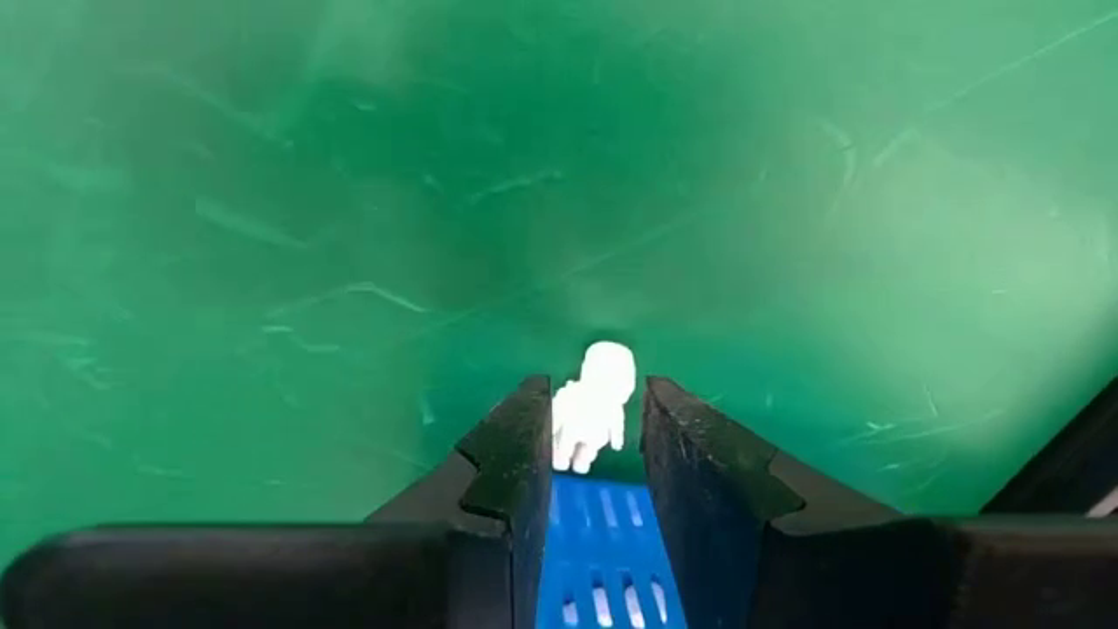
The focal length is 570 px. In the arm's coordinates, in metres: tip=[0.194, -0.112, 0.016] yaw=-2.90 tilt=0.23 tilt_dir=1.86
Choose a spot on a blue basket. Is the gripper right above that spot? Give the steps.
Blue basket: at (607, 584)
Spot straight below the gripper: (602, 337)
Gap right in the image ≈ 0.000 m
Gap up in the image ≈ -0.037 m
Image right, in the arm's axes = (cos(yaw), sin(yaw)) = (cos(-2.90), sin(-2.90)) = (-0.971, -0.239)
Image up, in the arm's axes = (-sin(yaw), cos(yaw)) = (0.239, -0.971)
Move = gap right × image right + gap up × image up = 0.000 × (-0.971, -0.239) + (-0.037) × (0.239, -0.971) = (-0.009, 0.036) m
Target = tip + move = (0.194, -0.112) + (-0.009, 0.036) = (0.185, -0.076) m
Distance to move = √((-0.009)² + 0.036²) = 0.037 m
Lined up (within 0.02 m)? 0.037 ≥ 0.02, so no
